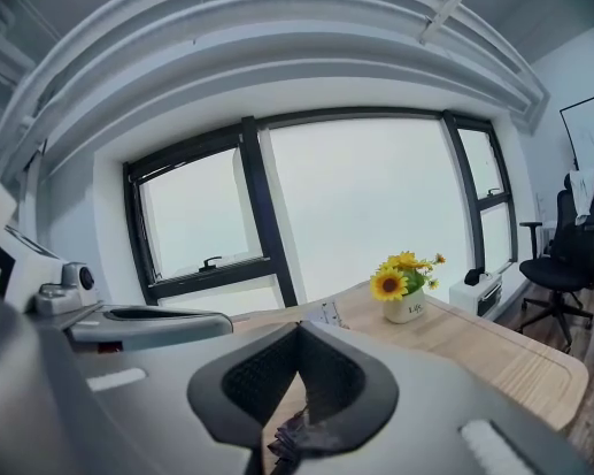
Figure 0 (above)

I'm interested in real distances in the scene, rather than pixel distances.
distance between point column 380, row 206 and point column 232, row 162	1.009 m.
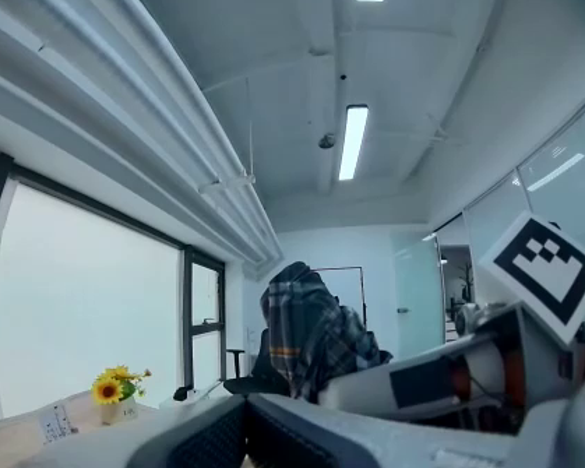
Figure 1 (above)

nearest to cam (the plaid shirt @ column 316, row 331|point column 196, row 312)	The plaid shirt @ column 316, row 331.
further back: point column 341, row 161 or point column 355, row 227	Point column 355, row 227.
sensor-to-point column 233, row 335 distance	2.427 m.
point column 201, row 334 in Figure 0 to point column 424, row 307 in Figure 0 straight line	0.527 m.
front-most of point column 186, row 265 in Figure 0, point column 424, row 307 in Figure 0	Point column 424, row 307 in Figure 0.
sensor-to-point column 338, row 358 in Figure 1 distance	0.128 m.
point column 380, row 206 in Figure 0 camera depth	1.095 m.
